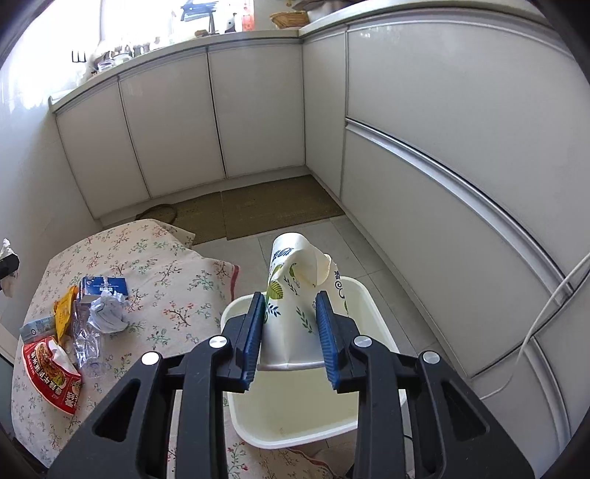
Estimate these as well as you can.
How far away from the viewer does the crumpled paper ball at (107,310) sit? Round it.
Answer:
Around 0.25 m
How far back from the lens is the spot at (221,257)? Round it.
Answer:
Around 0.78 m
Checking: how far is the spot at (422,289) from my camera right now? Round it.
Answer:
Around 0.48 m
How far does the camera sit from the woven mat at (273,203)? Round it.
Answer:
Around 1.01 m
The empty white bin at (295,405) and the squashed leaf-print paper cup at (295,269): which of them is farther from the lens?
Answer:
The empty white bin
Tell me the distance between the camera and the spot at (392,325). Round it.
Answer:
Around 0.55 m
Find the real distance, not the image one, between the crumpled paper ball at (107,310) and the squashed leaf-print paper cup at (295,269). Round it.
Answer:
Around 0.32 m
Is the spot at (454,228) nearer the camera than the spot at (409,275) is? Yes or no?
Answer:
Yes
